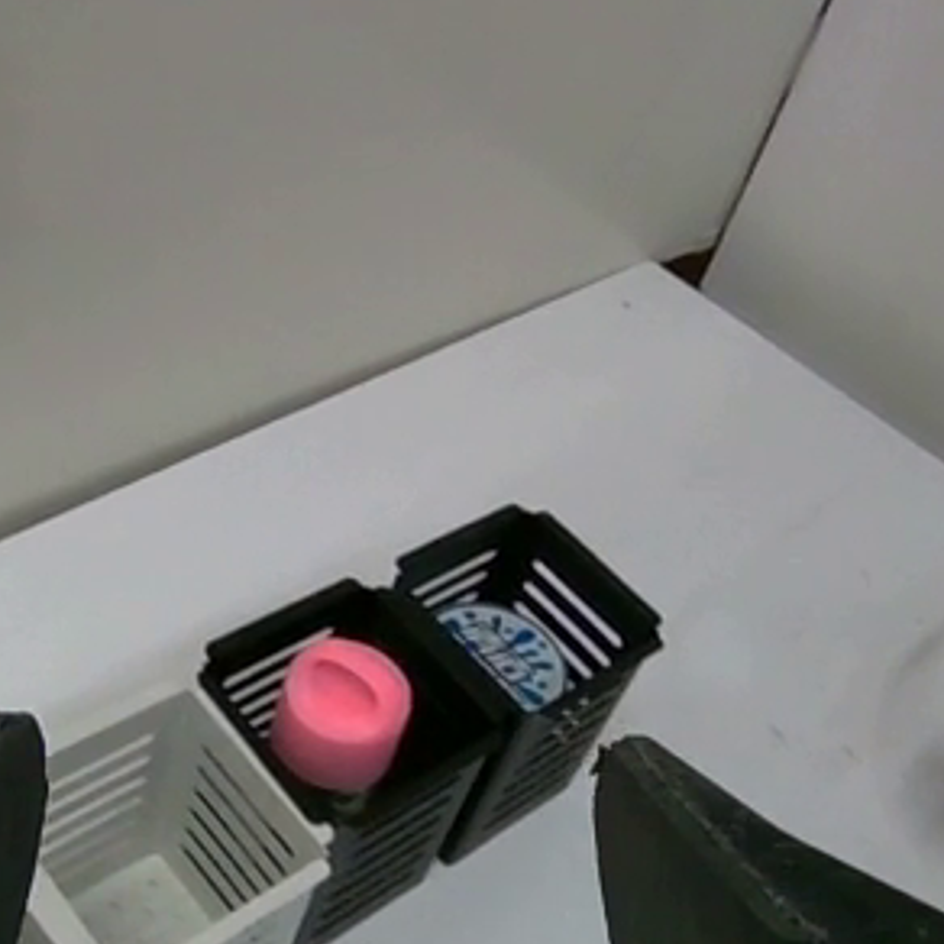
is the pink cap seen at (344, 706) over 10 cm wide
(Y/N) N.
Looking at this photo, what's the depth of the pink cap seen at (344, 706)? 0.401 m.
